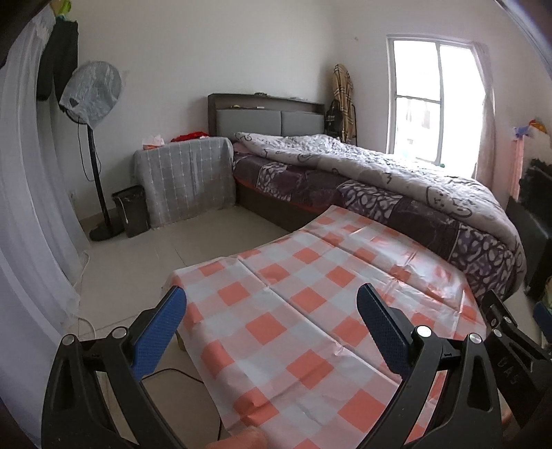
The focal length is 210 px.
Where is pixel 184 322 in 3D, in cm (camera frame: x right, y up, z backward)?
(-18.3, -19.4, -38.6)

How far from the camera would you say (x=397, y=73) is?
6.149 feet

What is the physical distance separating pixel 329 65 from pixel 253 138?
6.403ft

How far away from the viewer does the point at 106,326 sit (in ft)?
1.869

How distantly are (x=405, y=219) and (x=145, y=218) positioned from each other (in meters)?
1.429

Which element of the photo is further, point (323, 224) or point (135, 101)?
point (135, 101)

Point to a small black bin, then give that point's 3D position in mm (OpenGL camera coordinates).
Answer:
(132, 210), at (-867, 112, -1116)

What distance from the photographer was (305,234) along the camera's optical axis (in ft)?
2.154

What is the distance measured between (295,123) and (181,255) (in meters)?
1.854

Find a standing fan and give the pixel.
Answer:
(91, 92)

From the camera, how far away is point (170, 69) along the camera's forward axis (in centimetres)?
128.7

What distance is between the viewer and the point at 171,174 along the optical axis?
1.231 m

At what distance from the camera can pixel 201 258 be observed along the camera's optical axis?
3.319 feet

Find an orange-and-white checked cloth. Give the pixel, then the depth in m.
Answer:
(310, 310), 0.391 m

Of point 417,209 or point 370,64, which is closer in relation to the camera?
point 417,209

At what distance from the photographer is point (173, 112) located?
4.843 feet

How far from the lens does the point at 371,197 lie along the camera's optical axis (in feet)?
2.508

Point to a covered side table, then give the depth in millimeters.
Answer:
[185, 180], 1304 millimeters

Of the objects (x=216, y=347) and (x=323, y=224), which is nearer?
(x=216, y=347)

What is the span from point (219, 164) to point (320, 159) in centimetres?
72.0

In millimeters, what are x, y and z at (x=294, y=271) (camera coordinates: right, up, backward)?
(54, -101, -502)
